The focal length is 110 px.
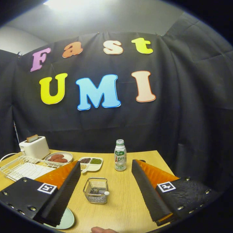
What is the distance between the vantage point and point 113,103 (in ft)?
2.66

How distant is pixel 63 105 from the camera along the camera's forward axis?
2.607ft

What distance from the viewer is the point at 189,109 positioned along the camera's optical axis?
677 mm

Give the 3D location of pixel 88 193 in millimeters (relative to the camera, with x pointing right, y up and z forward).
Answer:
(-94, -312, 271)

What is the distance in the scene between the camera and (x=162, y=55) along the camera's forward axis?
2.515 ft

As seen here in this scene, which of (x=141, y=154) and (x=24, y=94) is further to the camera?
(x=24, y=94)

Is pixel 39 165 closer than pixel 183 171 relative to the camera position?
Yes

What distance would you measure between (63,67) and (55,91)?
26.7 cm

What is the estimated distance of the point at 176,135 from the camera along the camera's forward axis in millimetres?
784

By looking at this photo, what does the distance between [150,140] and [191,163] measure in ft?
1.41

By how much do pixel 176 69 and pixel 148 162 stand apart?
34.71 inches

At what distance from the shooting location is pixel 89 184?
29.9 centimetres

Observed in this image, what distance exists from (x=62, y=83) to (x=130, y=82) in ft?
1.86

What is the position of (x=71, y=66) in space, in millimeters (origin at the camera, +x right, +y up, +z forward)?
(-378, 501, 773)

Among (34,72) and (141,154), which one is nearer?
(141,154)

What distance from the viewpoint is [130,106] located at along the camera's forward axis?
81.5 cm

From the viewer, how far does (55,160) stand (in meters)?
0.54

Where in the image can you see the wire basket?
[96,189]
